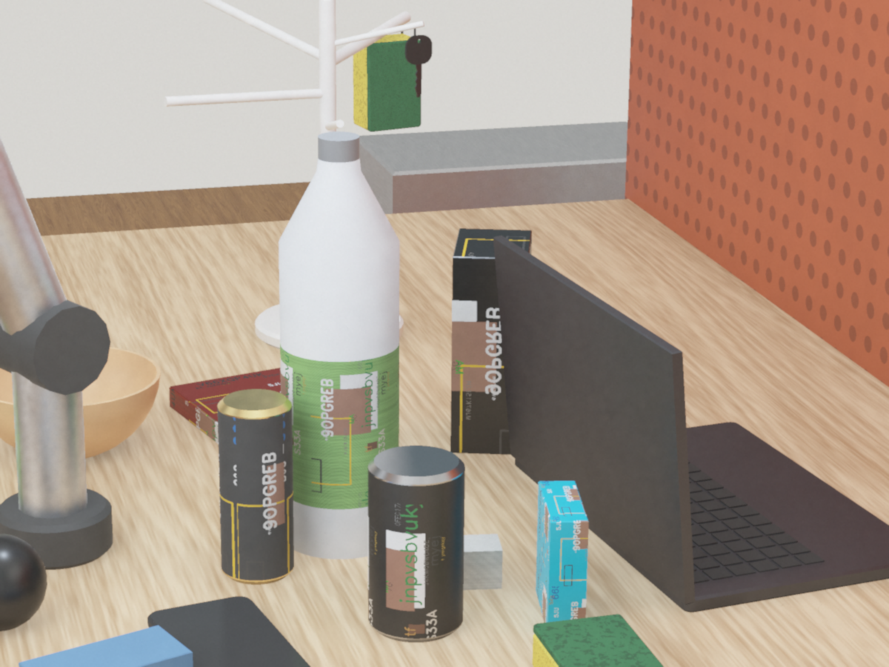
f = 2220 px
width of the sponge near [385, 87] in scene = 0.2 feet
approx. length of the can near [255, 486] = 0.5 feet
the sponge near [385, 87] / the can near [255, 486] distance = 2.3 feet
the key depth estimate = 6.8 feet
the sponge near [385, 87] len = 0.3 feet
